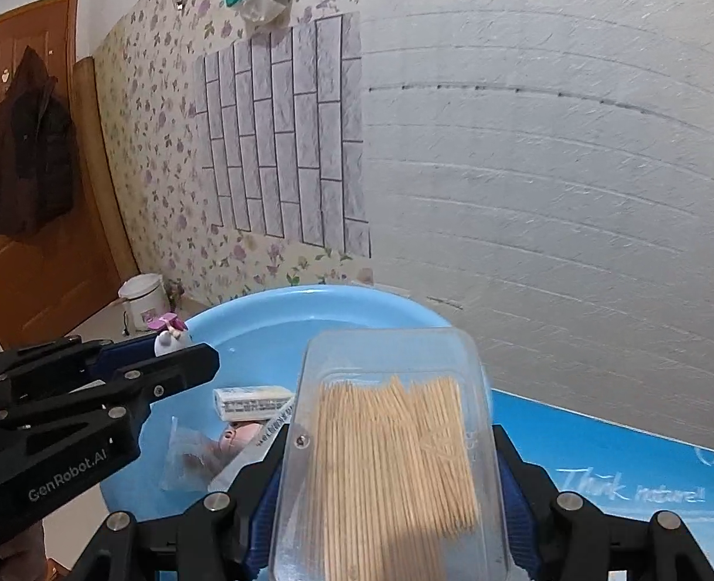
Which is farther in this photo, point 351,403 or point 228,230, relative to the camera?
point 228,230

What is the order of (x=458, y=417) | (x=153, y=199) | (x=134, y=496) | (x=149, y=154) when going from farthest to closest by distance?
(x=153, y=199), (x=149, y=154), (x=134, y=496), (x=458, y=417)

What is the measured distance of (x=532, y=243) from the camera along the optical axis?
2.081ft

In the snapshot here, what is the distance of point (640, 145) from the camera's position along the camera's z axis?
0.430 metres

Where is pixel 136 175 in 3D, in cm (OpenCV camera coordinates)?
(-104.6, -57.0, 141.0)

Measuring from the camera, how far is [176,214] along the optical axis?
1.330m

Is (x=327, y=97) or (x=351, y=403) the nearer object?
(x=351, y=403)

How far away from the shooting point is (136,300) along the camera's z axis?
4.727 ft

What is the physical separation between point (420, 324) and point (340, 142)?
2.091 ft

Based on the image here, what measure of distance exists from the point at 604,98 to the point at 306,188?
708 mm

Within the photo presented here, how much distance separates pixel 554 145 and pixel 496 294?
0.338 meters

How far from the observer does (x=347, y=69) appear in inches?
26.76

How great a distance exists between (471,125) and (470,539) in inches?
26.60

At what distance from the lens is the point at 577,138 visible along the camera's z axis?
19.57 inches

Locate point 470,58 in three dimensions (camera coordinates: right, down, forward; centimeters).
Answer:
(19.2, -43.5, 53.7)

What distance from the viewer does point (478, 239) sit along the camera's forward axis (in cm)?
70.0

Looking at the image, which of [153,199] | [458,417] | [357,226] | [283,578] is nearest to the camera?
[283,578]

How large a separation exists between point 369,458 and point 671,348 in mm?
765

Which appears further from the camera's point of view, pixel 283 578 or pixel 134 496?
pixel 134 496

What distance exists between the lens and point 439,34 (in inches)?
21.33

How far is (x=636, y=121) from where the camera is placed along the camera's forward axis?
41.6cm

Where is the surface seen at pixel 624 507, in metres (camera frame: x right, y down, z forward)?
(0.204, 0.161, 0.178)

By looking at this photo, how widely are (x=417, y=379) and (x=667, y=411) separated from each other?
85.2 centimetres
